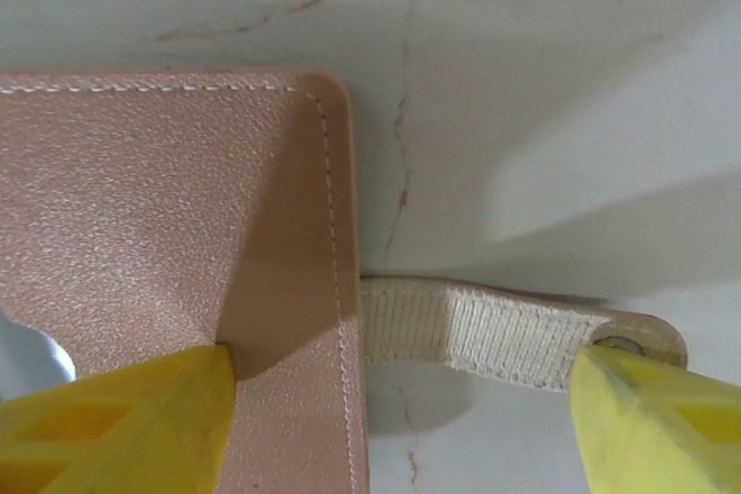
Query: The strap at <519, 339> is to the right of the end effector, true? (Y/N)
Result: Y
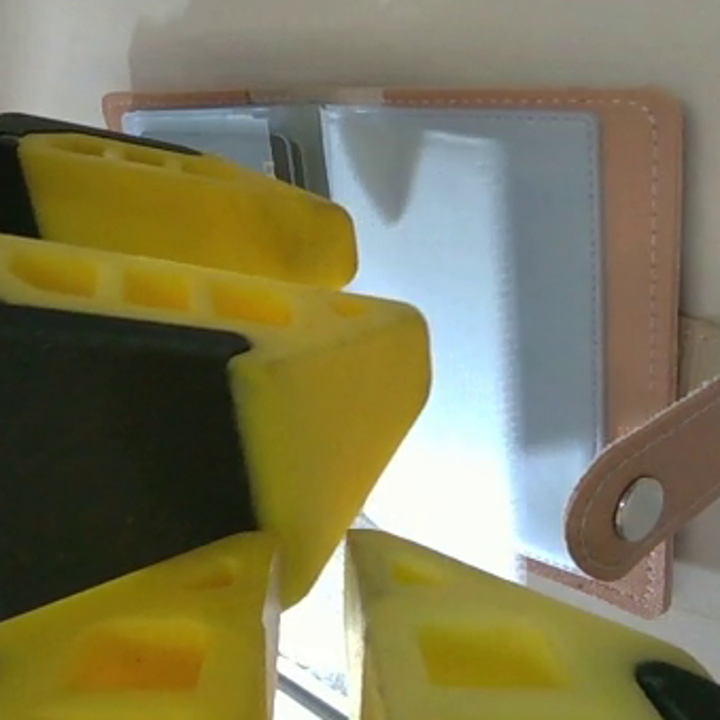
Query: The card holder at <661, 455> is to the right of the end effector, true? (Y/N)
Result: Y
